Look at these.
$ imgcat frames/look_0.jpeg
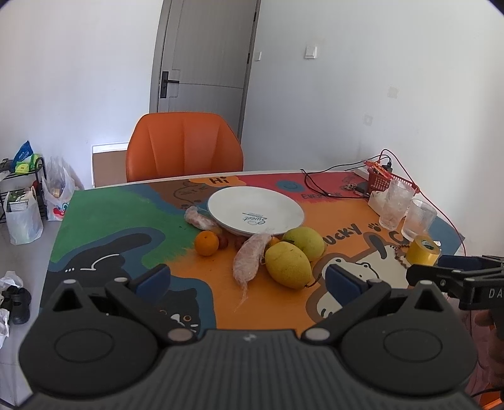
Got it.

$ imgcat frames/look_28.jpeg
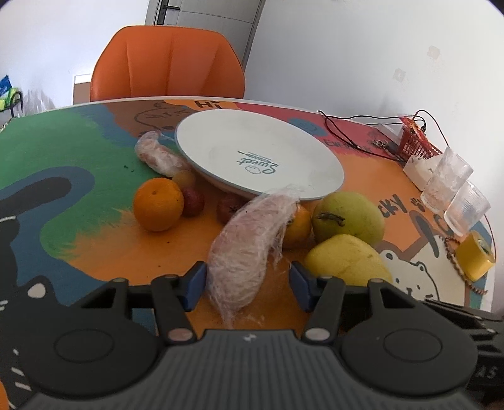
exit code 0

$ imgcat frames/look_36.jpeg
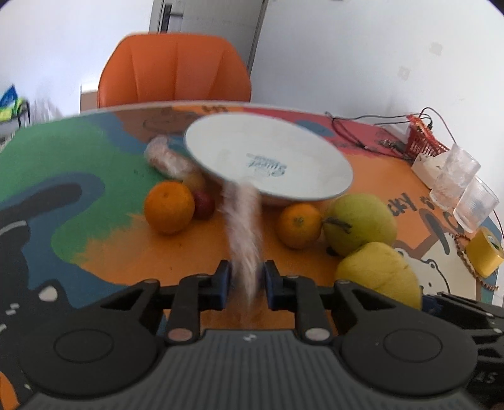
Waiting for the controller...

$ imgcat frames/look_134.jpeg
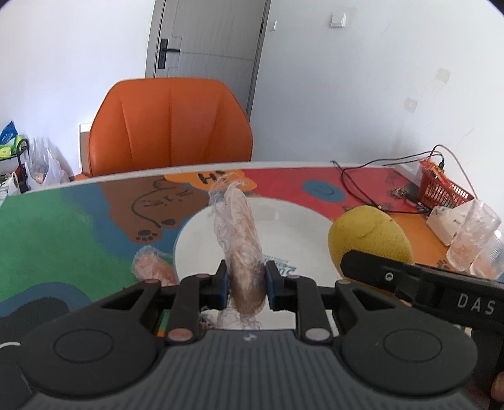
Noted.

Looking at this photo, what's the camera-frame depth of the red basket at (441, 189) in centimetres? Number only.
46.5

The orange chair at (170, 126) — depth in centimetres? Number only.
64.1

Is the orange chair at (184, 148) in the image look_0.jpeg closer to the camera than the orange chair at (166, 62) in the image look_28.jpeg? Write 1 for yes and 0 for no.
0

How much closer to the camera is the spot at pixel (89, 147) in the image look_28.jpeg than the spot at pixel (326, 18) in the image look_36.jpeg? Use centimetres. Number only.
69.4

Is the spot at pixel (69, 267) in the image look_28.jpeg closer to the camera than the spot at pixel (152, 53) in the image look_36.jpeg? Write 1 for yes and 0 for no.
1

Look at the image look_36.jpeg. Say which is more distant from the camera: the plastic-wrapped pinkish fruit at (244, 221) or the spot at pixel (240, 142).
spot at pixel (240, 142)

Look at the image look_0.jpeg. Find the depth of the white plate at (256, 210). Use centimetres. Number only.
54.0

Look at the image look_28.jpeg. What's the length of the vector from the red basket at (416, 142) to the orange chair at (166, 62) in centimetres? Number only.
78.1

